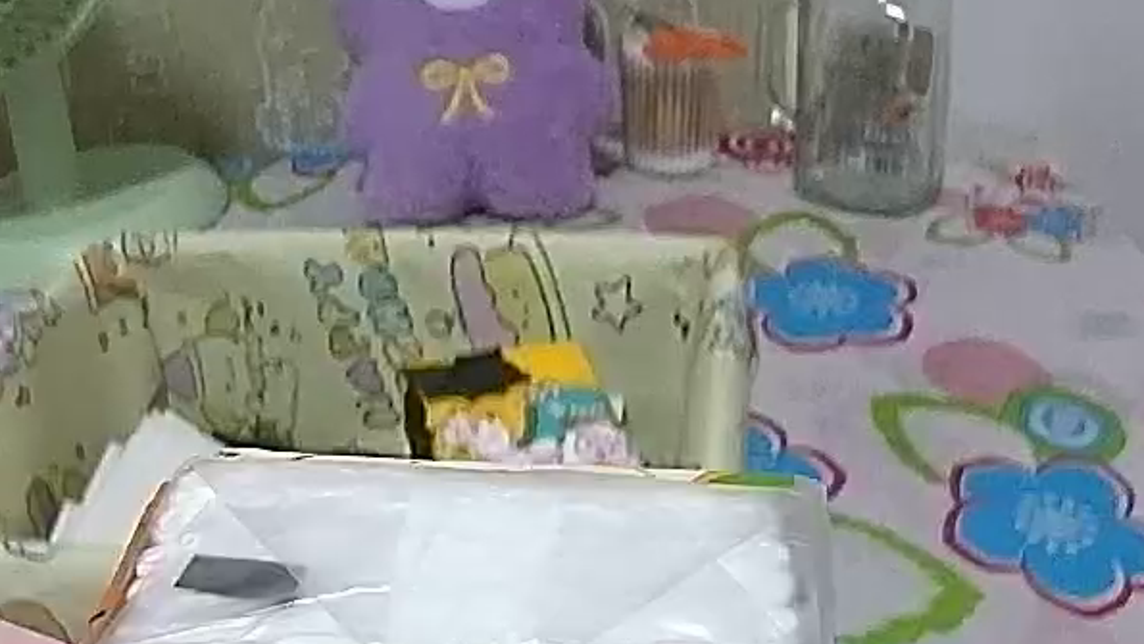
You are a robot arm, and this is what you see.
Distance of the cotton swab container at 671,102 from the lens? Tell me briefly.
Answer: Estimated at 607 millimetres.
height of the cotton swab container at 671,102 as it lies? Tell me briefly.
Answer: It stands 78 millimetres high.
